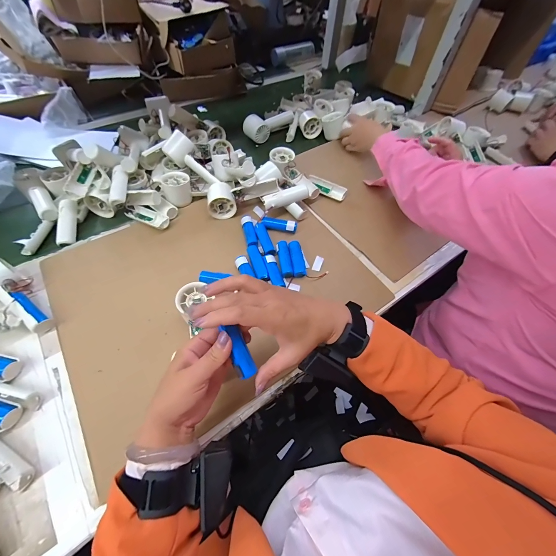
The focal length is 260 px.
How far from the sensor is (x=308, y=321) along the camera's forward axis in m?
0.292

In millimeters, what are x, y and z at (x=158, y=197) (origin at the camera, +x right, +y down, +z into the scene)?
(-241, -162, 525)

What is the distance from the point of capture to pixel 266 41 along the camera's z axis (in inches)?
37.15

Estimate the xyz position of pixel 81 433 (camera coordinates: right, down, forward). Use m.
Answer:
(-0.259, 0.205, 0.344)

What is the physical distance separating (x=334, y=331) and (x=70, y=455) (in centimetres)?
36.6

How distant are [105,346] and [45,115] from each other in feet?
2.202

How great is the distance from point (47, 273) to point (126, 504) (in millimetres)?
405

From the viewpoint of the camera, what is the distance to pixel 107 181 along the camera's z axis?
51.2cm

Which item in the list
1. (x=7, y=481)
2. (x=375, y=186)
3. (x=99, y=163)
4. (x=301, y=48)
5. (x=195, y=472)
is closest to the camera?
(x=195, y=472)

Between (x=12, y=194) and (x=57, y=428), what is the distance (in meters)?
0.520

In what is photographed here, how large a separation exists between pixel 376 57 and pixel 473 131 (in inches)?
18.34

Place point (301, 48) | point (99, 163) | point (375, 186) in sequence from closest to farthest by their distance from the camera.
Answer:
point (99, 163), point (375, 186), point (301, 48)

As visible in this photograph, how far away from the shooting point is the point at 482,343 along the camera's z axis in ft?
1.369

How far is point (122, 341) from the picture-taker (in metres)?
0.409

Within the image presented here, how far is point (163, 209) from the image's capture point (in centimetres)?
54.1

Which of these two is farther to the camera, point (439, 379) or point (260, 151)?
point (260, 151)

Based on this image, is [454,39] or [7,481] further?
[454,39]

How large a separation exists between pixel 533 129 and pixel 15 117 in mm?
1431

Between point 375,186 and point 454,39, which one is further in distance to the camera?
point 454,39

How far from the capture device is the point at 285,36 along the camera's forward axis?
3.138 feet

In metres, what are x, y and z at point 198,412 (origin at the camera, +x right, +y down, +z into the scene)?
(-0.085, 0.144, 0.279)

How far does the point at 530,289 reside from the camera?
1.087 feet

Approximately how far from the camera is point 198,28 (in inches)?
29.46
